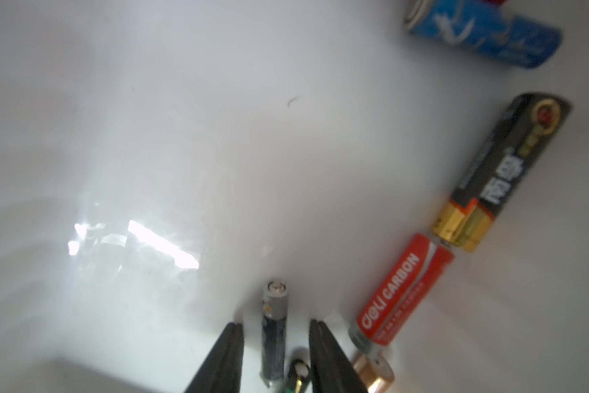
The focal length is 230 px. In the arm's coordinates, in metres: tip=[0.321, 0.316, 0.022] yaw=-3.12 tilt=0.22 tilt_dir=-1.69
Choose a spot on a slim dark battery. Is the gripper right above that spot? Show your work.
Slim dark battery: pixel (273, 336)
Going straight down, the gripper lands at: (278, 334)
Error right in the picture ≈ -0.002 m
Error up in the picture ≈ 0.003 m
Picture right, in the arm's axes = (cos(yaw), sin(yaw)) = (cos(-3.12), sin(-3.12)) = (-1.000, -0.022)
Picture up, in the arm's axes = (-sin(yaw), cos(yaw)) = (0.022, -1.000)
Move = error right × picture right + error up × picture up = -0.002 × (-1.000, -0.022) + 0.003 × (0.022, -1.000) = (0.002, -0.003) m
Target = tip + move = (0.321, 0.316) + (0.002, -0.003) = (0.323, 0.313) m
Length of the move = √(0.002² + (-0.003)²) = 0.004 m
Lined up (within 0.02 m)? 0.004 < 0.02, so yes
